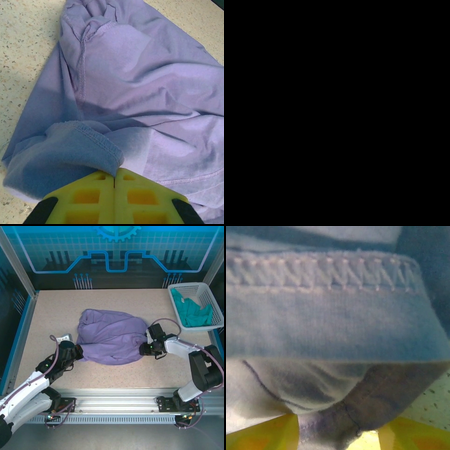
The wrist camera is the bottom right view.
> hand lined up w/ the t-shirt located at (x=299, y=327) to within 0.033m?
No.
